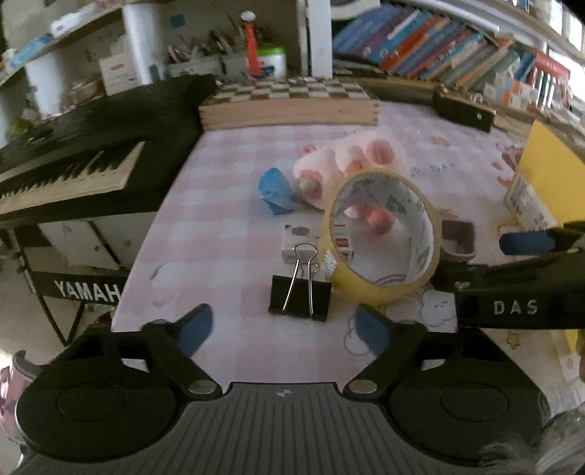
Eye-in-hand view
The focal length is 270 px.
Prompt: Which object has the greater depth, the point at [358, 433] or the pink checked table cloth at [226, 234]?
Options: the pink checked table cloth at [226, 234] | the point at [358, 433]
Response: the pink checked table cloth at [226, 234]

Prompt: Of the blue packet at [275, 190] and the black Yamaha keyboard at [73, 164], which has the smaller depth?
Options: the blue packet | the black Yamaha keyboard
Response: the blue packet

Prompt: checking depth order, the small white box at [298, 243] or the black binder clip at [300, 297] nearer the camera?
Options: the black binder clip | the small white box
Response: the black binder clip

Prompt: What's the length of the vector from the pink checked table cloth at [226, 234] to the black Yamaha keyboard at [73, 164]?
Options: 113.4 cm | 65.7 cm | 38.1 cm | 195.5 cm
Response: 38.1 cm

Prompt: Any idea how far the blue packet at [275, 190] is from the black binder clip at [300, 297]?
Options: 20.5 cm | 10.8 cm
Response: 10.8 cm

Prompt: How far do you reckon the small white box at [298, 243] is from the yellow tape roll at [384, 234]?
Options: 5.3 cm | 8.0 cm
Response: 8.0 cm

